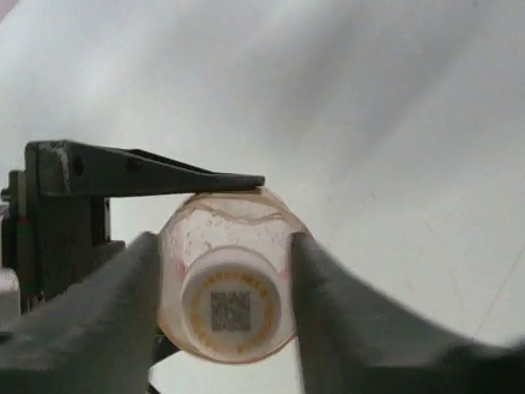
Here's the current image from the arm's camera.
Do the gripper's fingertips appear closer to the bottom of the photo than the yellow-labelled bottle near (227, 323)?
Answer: no
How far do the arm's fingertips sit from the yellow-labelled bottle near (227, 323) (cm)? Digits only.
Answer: 2.2
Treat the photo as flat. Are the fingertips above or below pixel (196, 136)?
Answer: below
